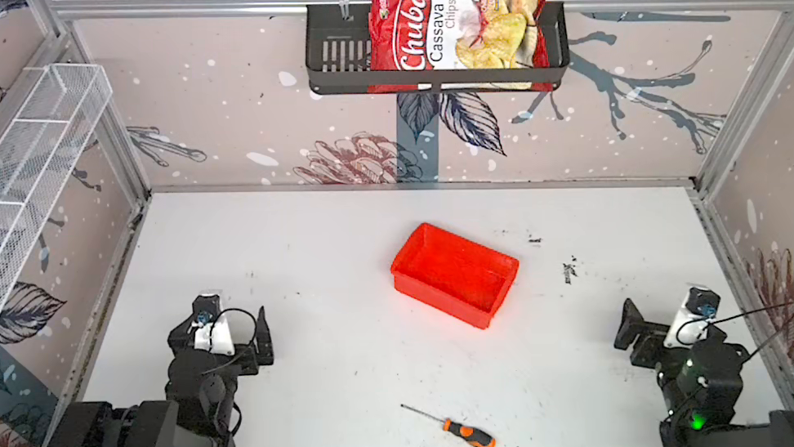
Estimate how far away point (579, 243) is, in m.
1.145
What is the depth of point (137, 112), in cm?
112.8
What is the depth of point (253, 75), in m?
1.077
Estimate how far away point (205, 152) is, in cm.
121.6
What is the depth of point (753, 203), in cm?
112.7
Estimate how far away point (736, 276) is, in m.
1.131
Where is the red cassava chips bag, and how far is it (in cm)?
(421, 19), 89.0 cm
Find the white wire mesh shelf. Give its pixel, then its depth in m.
(24, 170), 0.827 m
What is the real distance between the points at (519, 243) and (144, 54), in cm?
76.4
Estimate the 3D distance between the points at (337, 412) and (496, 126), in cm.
63.2
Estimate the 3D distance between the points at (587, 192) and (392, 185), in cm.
41.6
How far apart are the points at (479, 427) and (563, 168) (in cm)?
60.8
